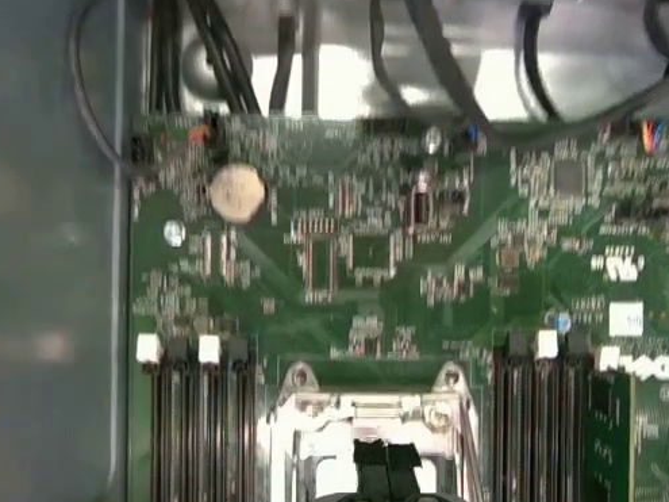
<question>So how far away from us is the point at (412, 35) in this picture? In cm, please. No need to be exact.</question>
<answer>Looks like 22 centimeters.</answer>
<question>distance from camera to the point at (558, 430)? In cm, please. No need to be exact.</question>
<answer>Looks like 19 centimeters.</answer>
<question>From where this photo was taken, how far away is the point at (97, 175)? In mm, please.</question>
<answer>Close to 182 millimeters.</answer>
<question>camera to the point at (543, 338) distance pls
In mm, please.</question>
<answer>Close to 180 millimeters.</answer>
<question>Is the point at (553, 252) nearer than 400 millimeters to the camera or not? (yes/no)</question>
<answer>yes</answer>
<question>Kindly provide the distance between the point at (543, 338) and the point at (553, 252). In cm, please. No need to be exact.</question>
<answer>About 4 centimeters.</answer>
